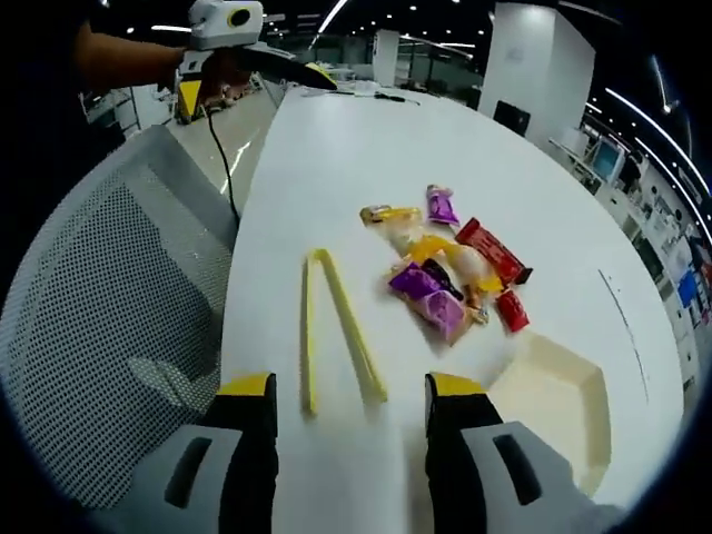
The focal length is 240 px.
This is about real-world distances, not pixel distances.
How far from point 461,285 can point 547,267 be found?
16.9 centimetres

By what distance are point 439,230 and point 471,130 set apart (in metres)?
0.686

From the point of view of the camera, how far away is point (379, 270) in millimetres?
217

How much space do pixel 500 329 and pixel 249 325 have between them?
21.9 cm

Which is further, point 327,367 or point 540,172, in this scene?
point 540,172

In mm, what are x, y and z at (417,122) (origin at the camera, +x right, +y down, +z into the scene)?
(203, -462, 599)

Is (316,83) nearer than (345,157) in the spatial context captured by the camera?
Yes

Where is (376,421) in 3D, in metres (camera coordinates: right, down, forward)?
(0.016, 0.100, 0.135)

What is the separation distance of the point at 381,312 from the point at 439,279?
6.1 centimetres

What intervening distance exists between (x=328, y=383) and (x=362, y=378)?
2.4cm

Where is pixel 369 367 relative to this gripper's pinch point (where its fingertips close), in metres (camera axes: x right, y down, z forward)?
(0.001, 0.011, 0.027)

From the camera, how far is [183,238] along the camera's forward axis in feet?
0.643

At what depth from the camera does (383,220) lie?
0.840 feet

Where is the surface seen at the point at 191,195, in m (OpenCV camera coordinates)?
(-0.179, -0.086, 0.208)

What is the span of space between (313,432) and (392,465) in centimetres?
5.8

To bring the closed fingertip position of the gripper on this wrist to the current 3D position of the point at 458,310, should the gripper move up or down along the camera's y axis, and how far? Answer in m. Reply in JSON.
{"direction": "up", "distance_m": 0.025}

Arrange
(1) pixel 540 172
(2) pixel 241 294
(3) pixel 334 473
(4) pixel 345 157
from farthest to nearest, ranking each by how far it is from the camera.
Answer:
(1) pixel 540 172, (4) pixel 345 157, (2) pixel 241 294, (3) pixel 334 473

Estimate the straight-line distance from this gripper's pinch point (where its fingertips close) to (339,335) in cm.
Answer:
5.2

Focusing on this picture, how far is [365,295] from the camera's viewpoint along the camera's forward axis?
0.655ft

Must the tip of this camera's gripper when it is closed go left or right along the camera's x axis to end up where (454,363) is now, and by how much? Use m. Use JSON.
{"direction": "right", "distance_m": 0.069}

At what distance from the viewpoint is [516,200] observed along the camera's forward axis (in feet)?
1.126

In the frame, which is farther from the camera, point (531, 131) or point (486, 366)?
point (531, 131)

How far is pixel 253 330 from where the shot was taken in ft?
0.562

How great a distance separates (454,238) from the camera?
25.2 cm

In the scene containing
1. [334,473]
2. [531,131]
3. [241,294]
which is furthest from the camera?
[531,131]

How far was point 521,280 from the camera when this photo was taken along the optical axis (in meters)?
0.206

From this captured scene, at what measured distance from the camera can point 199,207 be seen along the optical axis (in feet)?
0.713
